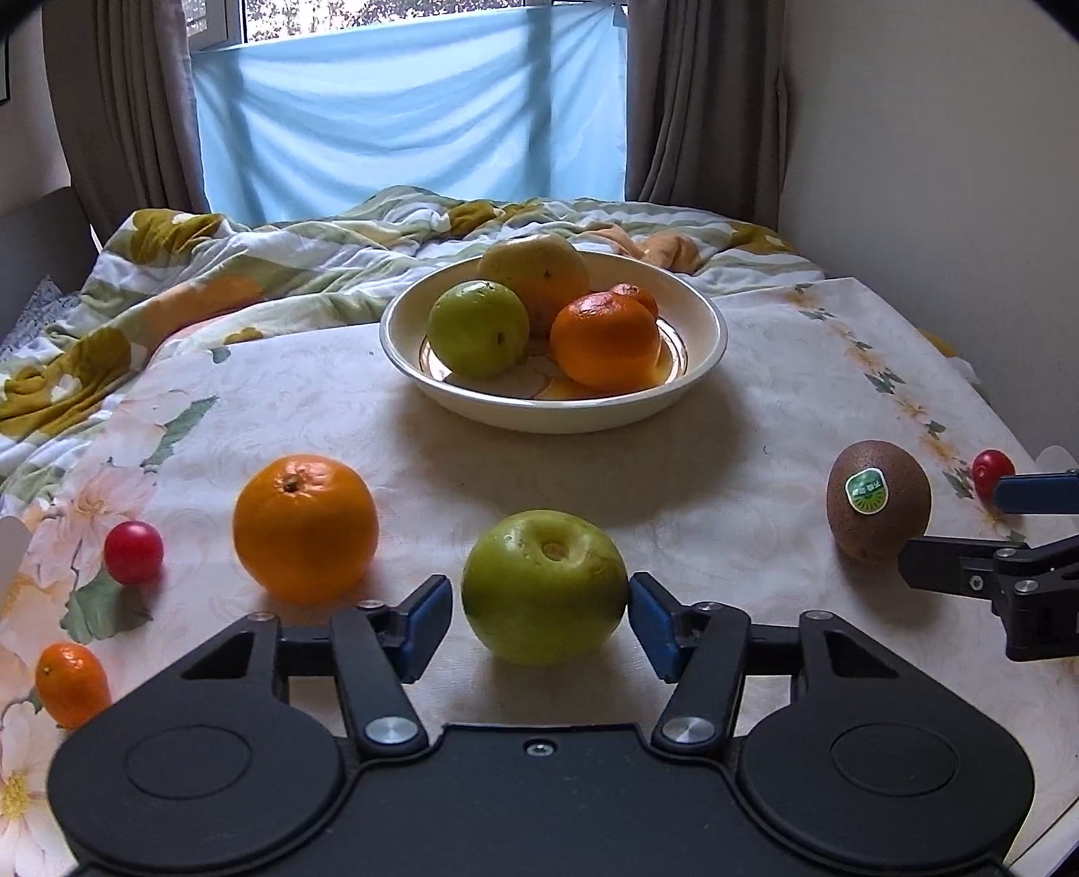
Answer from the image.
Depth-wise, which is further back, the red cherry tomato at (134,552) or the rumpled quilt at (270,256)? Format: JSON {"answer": "rumpled quilt"}
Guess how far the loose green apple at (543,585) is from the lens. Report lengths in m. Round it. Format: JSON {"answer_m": 0.13}
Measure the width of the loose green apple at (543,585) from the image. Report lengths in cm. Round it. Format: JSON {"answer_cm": 5}
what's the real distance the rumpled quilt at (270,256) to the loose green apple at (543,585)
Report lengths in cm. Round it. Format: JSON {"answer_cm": 85}
